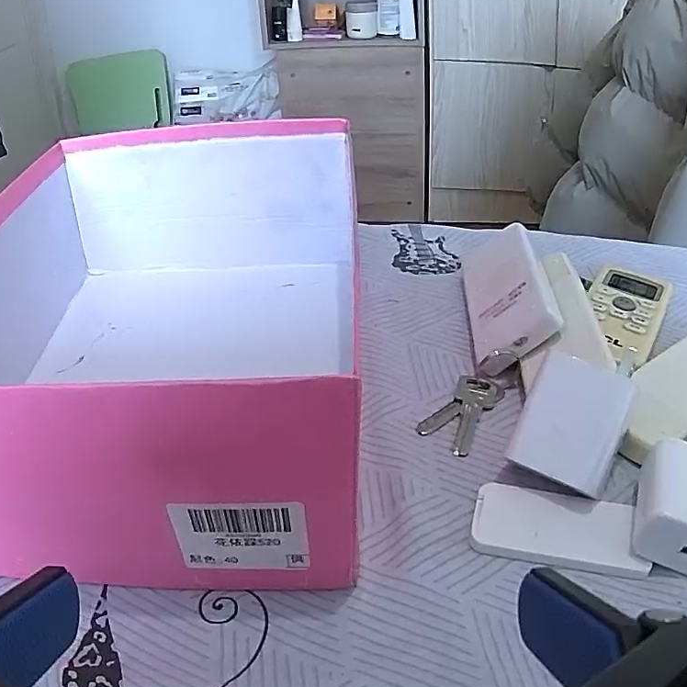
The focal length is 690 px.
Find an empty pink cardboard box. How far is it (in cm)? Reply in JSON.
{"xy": [138, 463], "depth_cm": 22.6}
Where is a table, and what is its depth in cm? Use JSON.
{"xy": [377, 674], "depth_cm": 23.8}
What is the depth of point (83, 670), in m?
0.245
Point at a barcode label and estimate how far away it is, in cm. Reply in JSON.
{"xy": [241, 534], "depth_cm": 24.7}
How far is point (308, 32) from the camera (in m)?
1.863
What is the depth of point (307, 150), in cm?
42.4
